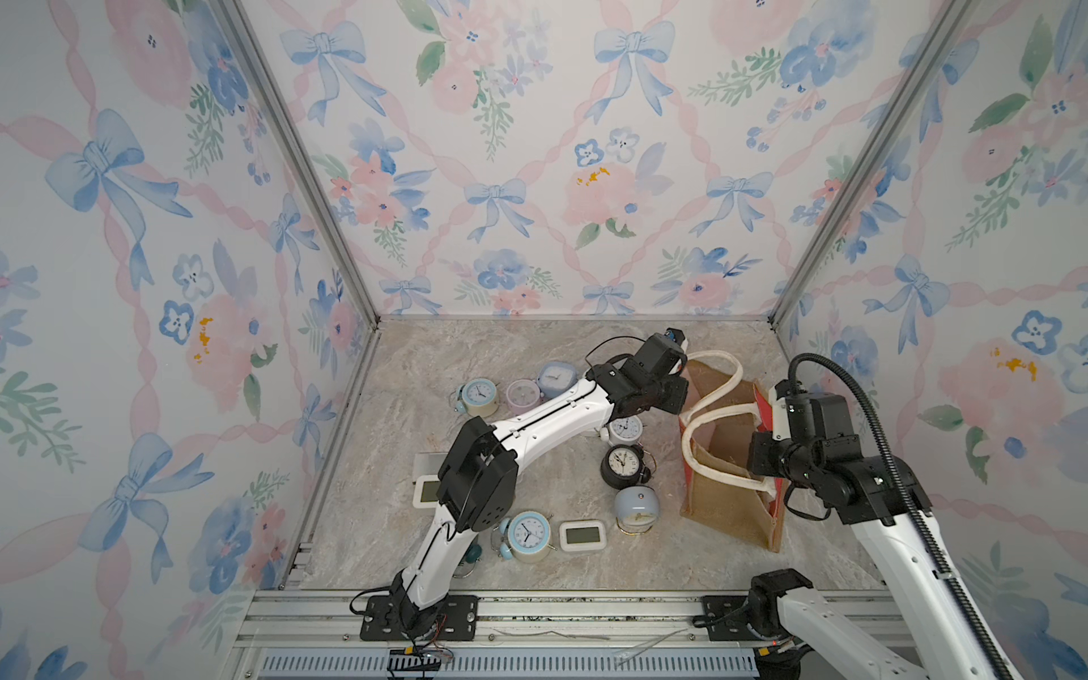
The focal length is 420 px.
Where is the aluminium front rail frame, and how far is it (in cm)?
(526, 623), 76.4 cm
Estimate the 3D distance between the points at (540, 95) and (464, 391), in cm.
65.1
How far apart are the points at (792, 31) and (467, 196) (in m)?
0.697
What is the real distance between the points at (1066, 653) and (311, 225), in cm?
148.4
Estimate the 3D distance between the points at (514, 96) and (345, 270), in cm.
59.9
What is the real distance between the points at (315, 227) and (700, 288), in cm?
100.3
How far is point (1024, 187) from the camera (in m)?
0.611
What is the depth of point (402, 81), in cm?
80.8
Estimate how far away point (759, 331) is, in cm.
121.0
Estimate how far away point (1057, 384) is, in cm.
56.1
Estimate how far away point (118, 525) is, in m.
0.523
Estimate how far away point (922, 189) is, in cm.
79.2
